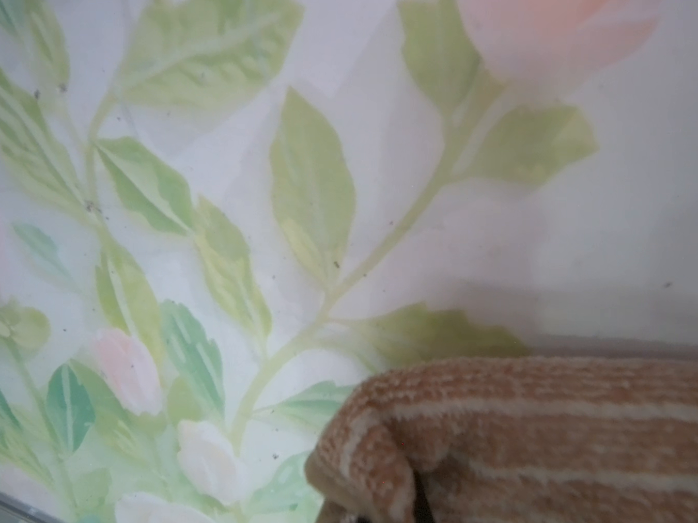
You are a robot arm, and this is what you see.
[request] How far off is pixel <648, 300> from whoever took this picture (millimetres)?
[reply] roughly 79 mm
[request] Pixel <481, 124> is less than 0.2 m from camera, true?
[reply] yes
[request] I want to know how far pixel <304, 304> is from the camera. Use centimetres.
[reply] roughly 11.6 cm
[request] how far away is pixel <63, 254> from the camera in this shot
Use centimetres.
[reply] roughly 14.8 cm
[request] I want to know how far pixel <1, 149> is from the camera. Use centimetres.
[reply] roughly 14.1 cm
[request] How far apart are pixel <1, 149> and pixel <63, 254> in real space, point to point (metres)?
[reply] roughly 0.037 m
